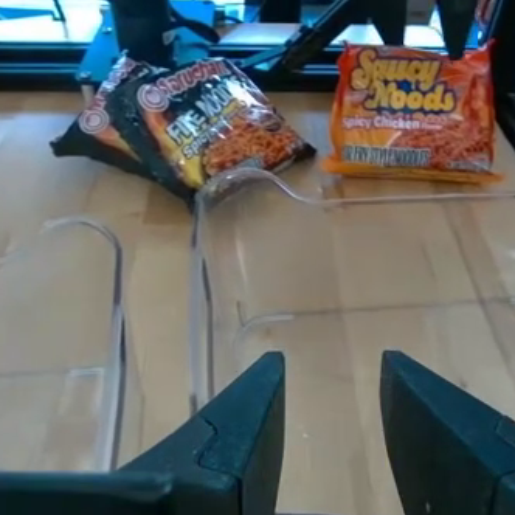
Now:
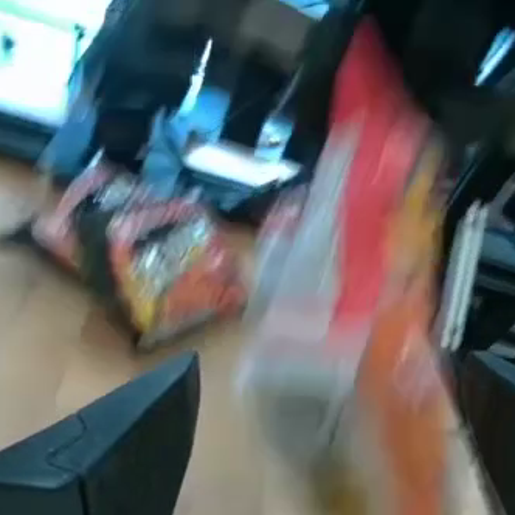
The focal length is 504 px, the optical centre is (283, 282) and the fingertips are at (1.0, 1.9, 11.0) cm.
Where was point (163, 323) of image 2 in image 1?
[214, 174]
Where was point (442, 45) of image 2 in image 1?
out of view
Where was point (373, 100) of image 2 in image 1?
out of view
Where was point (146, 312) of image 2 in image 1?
[195, 168]
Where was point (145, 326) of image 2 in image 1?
[197, 182]
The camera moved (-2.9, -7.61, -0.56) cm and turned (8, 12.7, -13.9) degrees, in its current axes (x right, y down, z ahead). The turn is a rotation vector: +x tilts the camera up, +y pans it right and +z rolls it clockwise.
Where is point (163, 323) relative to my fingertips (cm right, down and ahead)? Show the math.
Match in image 1: (214, 174)
Lens distortion: small
With the camera's turn undone = (214, 174) rotated by (-8, -12.7, 13.9) degrees = (120, 214)
Shift in y = 214 - 323 = -109 px
Pixels from centre = 214 - 282 = -68 px
Depth = (focal length * move down - pixels from centre * move ahead) / shift = (504 * (-7.61) - (-68) * (-0.56)) / (-109) = (-3835.44 - 38.08) / (-109) = -3873.52 / (-109) = 35.5 cm
Right of the camera = (x - centre x) * depth / focal length = (163 - 283) * 35.5 / 504 = -8.5 cm
Down from the camera = (y - centre y) * depth / focal length = (323 - 282) * 35.5 / 504 = 2.9 cm
Offset = (right, down, depth) - fingertips = (-8.5, 2.9, 35.5) - (1.0, 1.9, 11.0) = (-9.5, 1.0, 24.5) cm
Is that point where the fingertips would close? no
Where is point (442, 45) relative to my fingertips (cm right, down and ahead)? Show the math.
Match in image 1: out of view, so can't triangulate
Estimated depth: about 16.8 cm
Right of the camera = (x - centre x) * depth / focal length = (442 - 283) * 16.8 / 504 = 5.3 cm
Down from the camera = (y - centre y) * depth / focal length = (45 - 282) * 16.8 / 504 = -7.9 cm
Offset = (right, down, depth) - fingertips = (5.3, -7.9, 16.8) - (1.0, 1.9, 11.0) = (4.3, -9.8, 5.8) cm
Is that point where the fingertips would close? no
